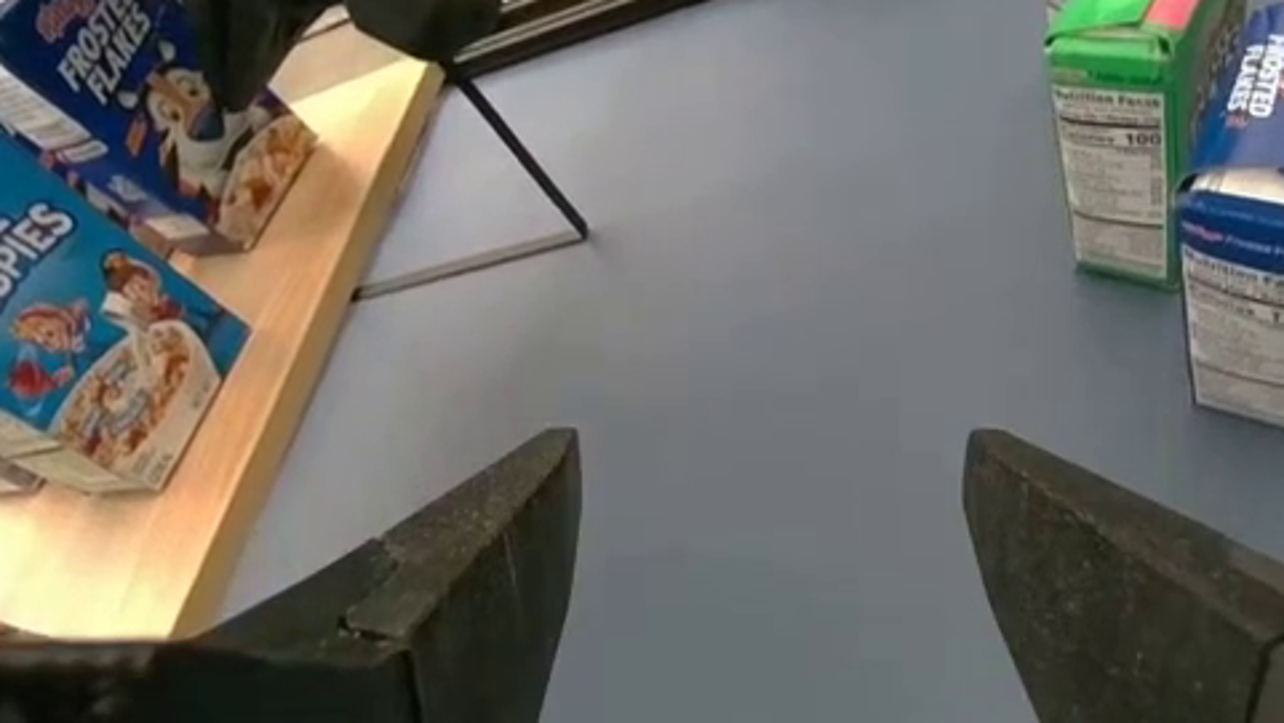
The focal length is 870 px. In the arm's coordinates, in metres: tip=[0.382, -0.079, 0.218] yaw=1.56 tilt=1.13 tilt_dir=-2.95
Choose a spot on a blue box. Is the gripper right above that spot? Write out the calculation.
Blue box: at (22, 324)
Going straight down, the gripper lands: below the image
Gap right in the image: about -0.243 m
Gap up in the image: about 0.118 m
Image right, in the arm's axes = (cos(yaw), sin(yaw)) = (cos(1.56), sin(1.56)) = (0.011, 1.000)
Image up, in the arm's axes = (-sin(yaw), cos(yaw)) = (-1.000, 0.011)
Move = gap right * image right + gap up * image up = -0.243 * (0.011, 1.000) + 0.118 * (-1.000, 0.011) = (-0.121, -0.242) m
Goal = tip + move = (0.382, -0.079) + (-0.121, -0.242) = (0.261, -0.321) m
Distance to move = sqrt((-0.121)^2 + (-0.242)^2) = 0.271 m
Lined up (within 0.02 m)? 0.271 >= 0.02, so no
